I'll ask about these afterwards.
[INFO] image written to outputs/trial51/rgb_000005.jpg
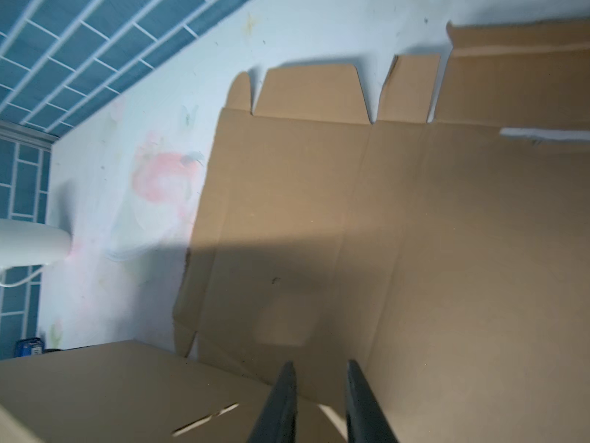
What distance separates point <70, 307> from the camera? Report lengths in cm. Point <70, 307> sits about 53.5 centimetres away.
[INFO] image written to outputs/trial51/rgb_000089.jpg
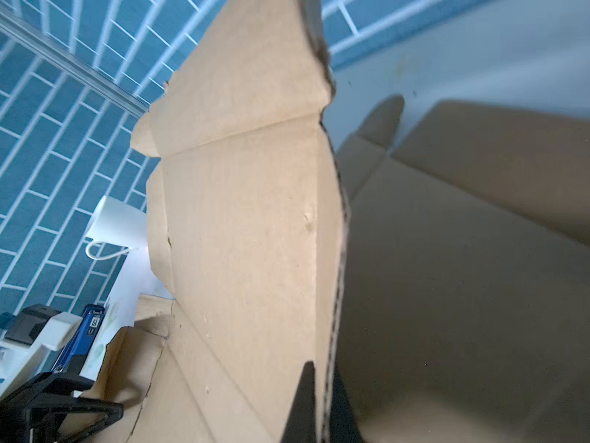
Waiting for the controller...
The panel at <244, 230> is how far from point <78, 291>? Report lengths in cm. roughly 74.4 centimetres
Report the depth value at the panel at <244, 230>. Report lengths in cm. The depth is 13.3 centimetres.
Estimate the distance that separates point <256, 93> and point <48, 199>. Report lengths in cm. Close to 74.8 centimetres.
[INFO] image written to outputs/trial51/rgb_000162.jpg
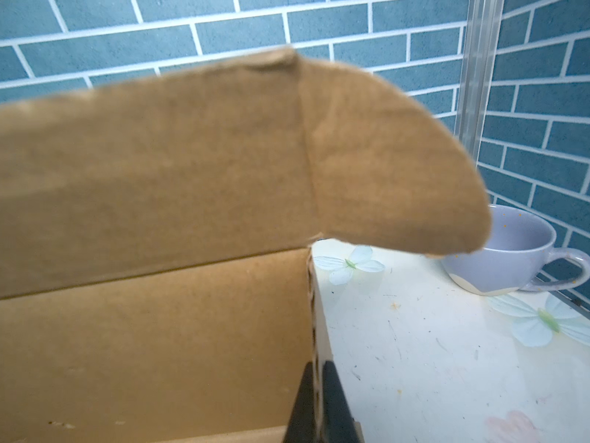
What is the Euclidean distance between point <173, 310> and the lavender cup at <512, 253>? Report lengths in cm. Approximately 30.2 centimetres.
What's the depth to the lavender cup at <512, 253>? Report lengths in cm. The camera is 23.6 centimetres from the lavender cup at <512, 253>.
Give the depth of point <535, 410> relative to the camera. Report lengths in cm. 18.4 centimetres, roughly.
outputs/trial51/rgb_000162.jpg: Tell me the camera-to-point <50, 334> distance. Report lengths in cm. It's roughly 11.7 centimetres from the lens.
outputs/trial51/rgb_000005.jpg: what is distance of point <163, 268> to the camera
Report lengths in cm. Maybe 38.5 centimetres.
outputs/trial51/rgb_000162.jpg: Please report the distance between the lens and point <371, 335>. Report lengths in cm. The depth is 27.8 centimetres.
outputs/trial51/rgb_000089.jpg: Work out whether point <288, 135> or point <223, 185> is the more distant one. Point <223, 185> is farther.
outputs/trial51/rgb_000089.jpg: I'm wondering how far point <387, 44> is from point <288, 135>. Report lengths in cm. Best guess: 28.9 centimetres.
